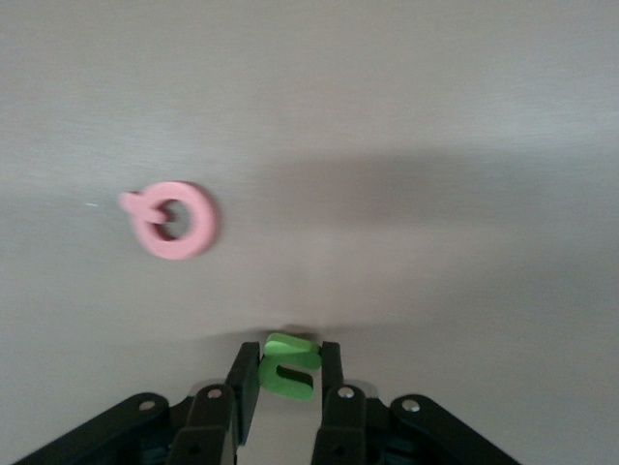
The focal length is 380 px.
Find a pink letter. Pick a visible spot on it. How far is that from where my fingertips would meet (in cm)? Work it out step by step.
Where the fingertips would meet: at (289, 378), depth ~ 16.4 cm
Pink letter: at (145, 205), depth ~ 15.5 cm
Forward = object depth - fingertip depth = 15.5 - 16.4 = -0.9 cm
Right of the fingertips ~ -5.9 cm
Down from the fingertips ~ -7.5 cm
Distance = sqrt(forward**2 + right**2 + down**2) = sqrt((-0.9)**2 + (-5.9)**2 + (-7.5)**2) = 9.6 cm
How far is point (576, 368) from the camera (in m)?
0.171
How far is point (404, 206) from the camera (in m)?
0.160
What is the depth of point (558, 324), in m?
0.167
